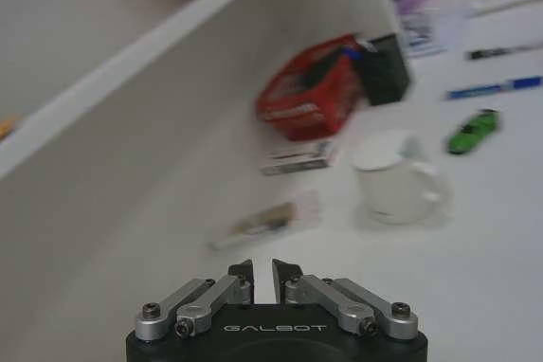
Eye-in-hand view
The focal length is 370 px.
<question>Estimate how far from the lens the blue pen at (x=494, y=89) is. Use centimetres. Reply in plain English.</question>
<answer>From the viewpoint of this photo, the blue pen at (x=494, y=89) is 58.4 centimeters away.</answer>
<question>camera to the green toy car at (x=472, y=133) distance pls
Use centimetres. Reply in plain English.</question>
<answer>The green toy car at (x=472, y=133) is at a depth of 51.5 centimeters.</answer>
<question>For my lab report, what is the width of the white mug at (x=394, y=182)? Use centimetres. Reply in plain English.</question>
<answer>The width across the white mug at (x=394, y=182) works out to 9.4 centimeters.</answer>
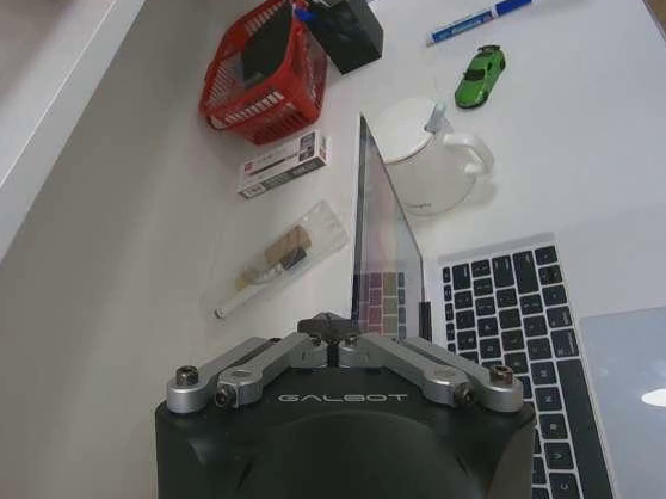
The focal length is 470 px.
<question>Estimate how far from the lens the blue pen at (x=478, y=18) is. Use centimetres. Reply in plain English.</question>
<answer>From the viewpoint of this photo, the blue pen at (x=478, y=18) is 62.3 centimeters away.</answer>
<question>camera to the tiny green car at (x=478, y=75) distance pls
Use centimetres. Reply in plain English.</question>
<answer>The tiny green car at (x=478, y=75) is at a depth of 54.5 centimeters.</answer>
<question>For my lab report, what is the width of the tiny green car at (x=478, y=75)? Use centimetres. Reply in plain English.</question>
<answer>The width across the tiny green car at (x=478, y=75) works out to 3.9 centimeters.</answer>
